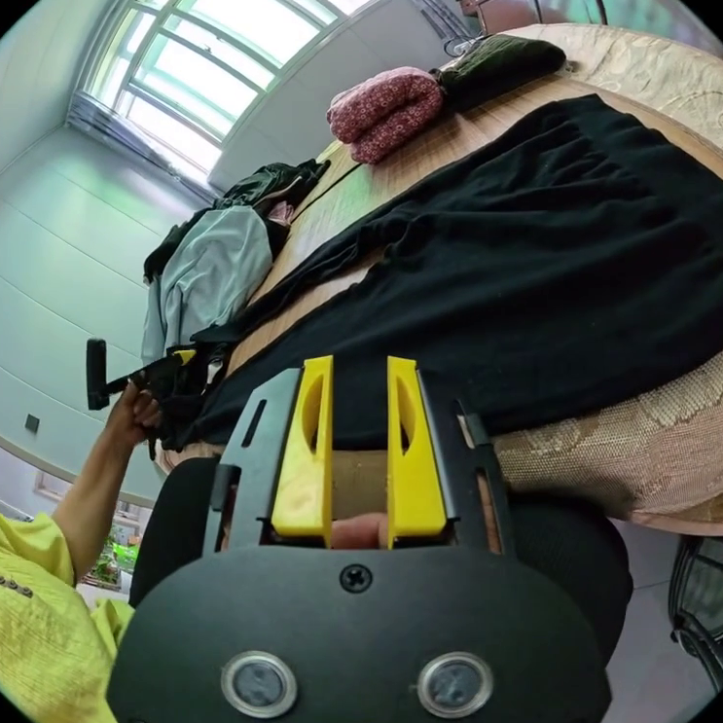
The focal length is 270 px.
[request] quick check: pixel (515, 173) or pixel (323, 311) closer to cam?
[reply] pixel (515, 173)
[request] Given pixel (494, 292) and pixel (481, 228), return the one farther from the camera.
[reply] pixel (481, 228)
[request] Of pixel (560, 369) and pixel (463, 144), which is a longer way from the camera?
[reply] pixel (463, 144)
